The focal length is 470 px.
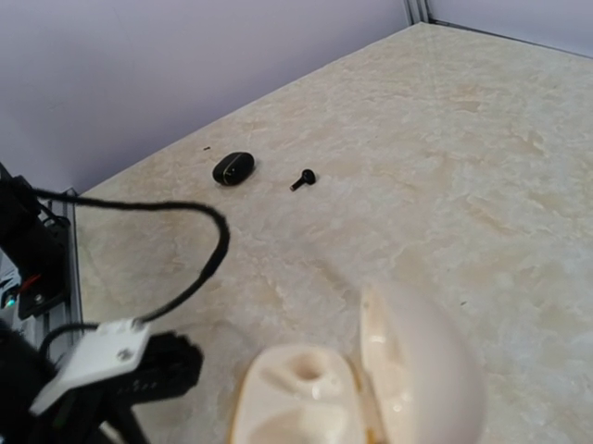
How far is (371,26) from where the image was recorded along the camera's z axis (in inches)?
34.42

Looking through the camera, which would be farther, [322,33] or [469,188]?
[322,33]

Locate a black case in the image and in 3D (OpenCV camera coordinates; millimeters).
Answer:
(233,167), at (-73, -67, 578)

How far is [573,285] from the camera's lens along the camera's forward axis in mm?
313

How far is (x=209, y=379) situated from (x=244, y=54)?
0.60 meters

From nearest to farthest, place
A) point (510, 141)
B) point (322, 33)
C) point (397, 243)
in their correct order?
point (397, 243) → point (510, 141) → point (322, 33)

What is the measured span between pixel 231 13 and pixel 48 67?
309 mm

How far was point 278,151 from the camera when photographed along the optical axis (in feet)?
2.02

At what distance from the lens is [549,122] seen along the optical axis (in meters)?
0.47

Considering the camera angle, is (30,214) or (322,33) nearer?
(30,214)

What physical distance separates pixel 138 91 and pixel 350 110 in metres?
0.35

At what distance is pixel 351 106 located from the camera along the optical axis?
2.134 feet

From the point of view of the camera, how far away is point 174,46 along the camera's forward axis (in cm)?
73.7

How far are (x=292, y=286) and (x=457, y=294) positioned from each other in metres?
0.14

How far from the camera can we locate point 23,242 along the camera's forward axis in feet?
1.74

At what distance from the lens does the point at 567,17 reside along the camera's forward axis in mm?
586

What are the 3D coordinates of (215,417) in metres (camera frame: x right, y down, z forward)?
(-0.056, 0.144, 0.331)

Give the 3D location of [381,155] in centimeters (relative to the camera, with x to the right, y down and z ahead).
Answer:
(10.1, -7.5, 52.8)
